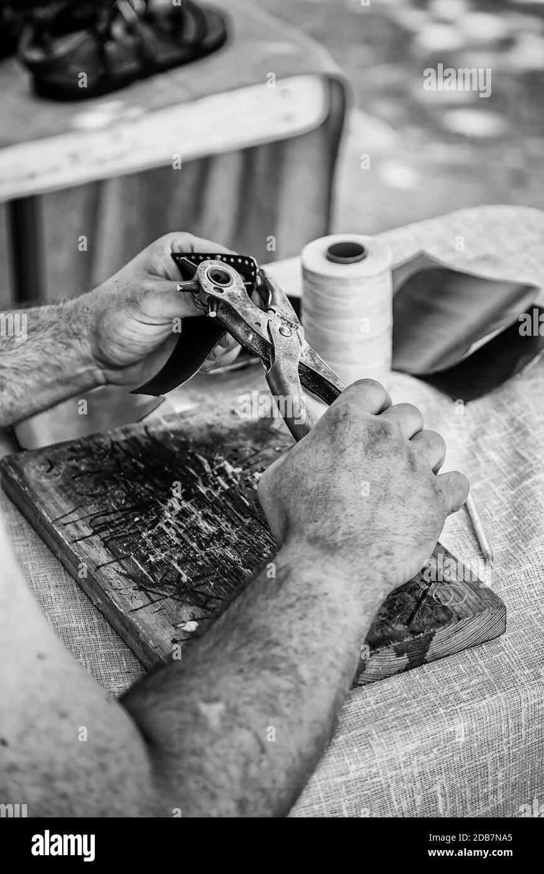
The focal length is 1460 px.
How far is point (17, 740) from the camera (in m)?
0.795
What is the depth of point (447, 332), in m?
1.259
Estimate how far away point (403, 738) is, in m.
0.911
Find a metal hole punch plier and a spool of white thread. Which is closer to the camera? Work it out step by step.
Metal hole punch plier: pixel (261, 336), depth ≈ 104.0 cm
Spool of white thread: pixel (348, 305), depth ≈ 116.1 cm
Compare the depths: 104.0 < 116.1
Answer: metal hole punch plier
